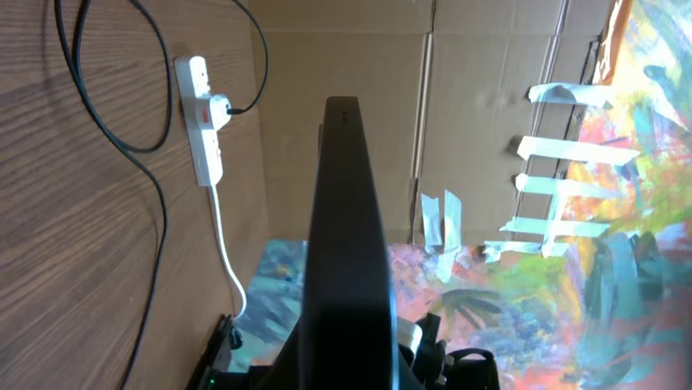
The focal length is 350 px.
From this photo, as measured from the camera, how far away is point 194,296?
58.9 cm

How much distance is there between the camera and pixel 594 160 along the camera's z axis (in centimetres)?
98.1

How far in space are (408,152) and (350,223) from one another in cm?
93.8

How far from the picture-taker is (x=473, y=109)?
0.93 m

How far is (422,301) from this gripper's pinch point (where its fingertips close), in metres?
1.20

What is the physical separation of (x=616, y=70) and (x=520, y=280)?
2.191ft

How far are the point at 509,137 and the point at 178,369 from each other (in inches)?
36.41

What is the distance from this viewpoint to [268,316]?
126.1 centimetres

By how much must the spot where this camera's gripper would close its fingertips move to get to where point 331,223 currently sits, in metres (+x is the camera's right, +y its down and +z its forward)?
(-0.002, -0.028, -0.024)

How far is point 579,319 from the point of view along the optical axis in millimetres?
1224

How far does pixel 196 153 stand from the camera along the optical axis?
572mm

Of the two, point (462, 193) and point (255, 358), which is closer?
point (462, 193)

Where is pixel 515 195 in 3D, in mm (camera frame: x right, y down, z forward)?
(493, -1, 1027)

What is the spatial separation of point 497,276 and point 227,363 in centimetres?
87.8

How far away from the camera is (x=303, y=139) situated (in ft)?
3.22

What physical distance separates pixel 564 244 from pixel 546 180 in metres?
0.24

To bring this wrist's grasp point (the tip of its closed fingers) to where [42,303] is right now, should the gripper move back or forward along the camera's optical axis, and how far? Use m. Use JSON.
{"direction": "forward", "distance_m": 0.207}

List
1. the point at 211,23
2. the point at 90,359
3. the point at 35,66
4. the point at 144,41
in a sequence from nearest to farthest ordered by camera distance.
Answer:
the point at 35,66
the point at 90,359
the point at 144,41
the point at 211,23

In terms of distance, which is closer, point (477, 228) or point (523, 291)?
point (477, 228)

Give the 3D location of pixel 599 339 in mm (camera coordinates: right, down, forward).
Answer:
(911, 518, 1254)

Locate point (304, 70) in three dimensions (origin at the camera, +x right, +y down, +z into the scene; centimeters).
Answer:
(-11.1, -32.3, 91.0)

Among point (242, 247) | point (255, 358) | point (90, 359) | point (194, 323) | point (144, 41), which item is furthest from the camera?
point (255, 358)

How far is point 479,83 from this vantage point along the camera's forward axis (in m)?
0.90

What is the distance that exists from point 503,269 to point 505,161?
377 millimetres

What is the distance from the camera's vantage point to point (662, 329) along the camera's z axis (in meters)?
1.22

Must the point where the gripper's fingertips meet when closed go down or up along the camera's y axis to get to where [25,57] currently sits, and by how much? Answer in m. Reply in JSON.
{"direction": "up", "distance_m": 0.146}

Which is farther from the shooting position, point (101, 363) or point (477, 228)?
point (477, 228)
